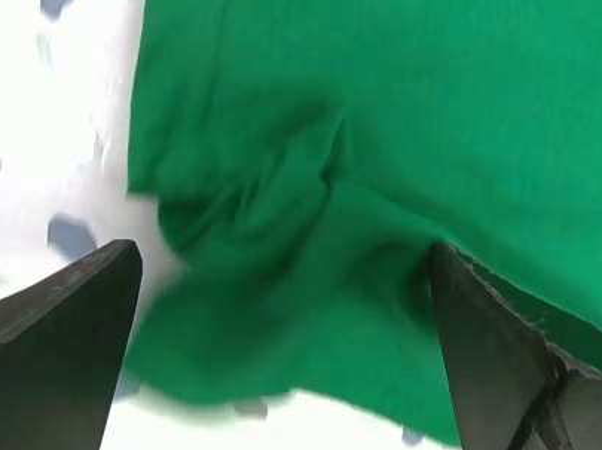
**Question:** How far does the green cloth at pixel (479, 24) sit from the gripper fingertips? Reply in plain English.
**Answer:** 0.084 m.

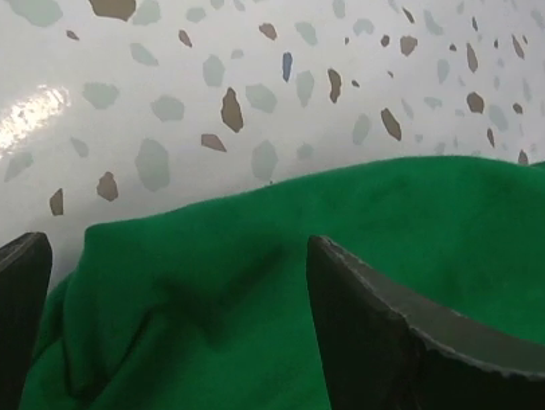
**Question:** How far does the green cloth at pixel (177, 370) sit from the gripper fingertips? Reply in plain English.
**Answer:** 0.055 m.

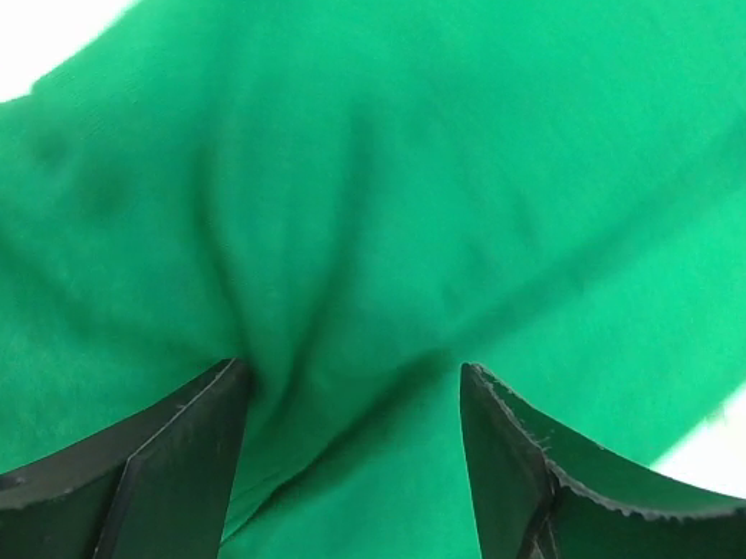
**Question:** How far does the green cloth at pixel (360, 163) sit from the gripper fingertips? Reply in plain English.
**Answer:** 0.055 m.

